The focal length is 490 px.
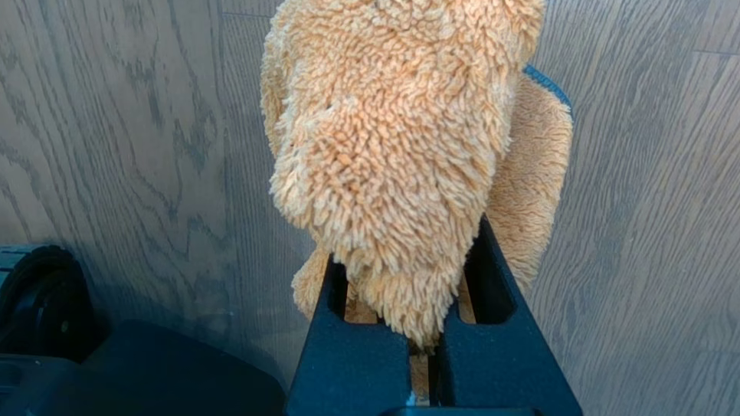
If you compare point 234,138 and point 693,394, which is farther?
point 693,394

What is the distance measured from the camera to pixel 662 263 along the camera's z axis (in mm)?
494

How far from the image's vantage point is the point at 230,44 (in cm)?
39.9

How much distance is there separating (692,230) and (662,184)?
0.07 meters

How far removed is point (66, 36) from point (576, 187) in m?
0.46

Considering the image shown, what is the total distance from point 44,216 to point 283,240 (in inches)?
9.37

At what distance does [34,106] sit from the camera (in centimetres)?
42.6

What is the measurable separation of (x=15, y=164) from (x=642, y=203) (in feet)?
1.93

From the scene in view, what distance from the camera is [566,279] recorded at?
503 millimetres

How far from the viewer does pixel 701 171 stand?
0.45m

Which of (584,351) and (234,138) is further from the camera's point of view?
(584,351)

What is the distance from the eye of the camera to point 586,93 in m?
0.41

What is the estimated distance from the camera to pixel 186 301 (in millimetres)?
528

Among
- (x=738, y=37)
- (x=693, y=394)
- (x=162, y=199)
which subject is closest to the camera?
(x=738, y=37)

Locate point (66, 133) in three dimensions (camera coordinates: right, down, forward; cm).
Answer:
(-27.6, -6.7, 43.9)

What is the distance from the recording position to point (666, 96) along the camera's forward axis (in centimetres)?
41.1

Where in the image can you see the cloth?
(401,102)

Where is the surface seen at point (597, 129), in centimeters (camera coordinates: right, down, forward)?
(19.8, -6.8, 42.5)
